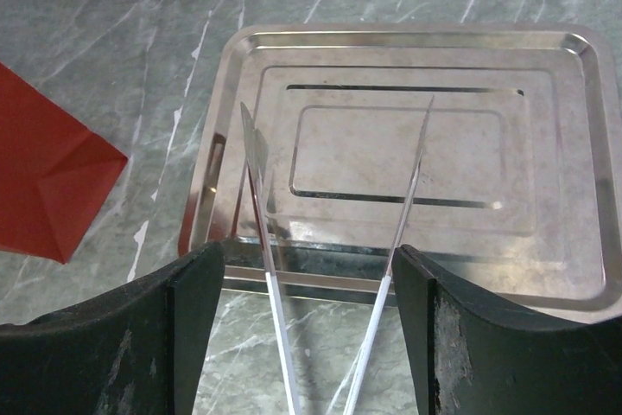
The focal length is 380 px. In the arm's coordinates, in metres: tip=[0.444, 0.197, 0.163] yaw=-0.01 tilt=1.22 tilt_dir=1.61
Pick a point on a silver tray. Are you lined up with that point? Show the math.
Silver tray: pixel (522, 220)
Going straight down, the gripper lands at: (341, 295)
Gap right in the image ≈ 0.142 m
Gap up in the image ≈ 0.056 m
Image right, in the arm's axes = (cos(yaw), sin(yaw)) = (cos(-0.01), sin(-0.01)) = (1.000, -0.010)
Image up, in the arm's axes = (-sin(yaw), cos(yaw)) = (0.010, 1.000)
Move = gap right · image right + gap up · image up = 0.142 · (1.000, -0.010) + 0.056 · (0.010, 1.000) = (0.143, 0.055) m
Target = tip + move = (0.444, 0.197) + (0.143, 0.055) = (0.587, 0.252) m
Distance to move = √(0.143² + 0.055²) = 0.153 m
Lined up (within 0.02 m)? 0.153 ≥ 0.02, so no
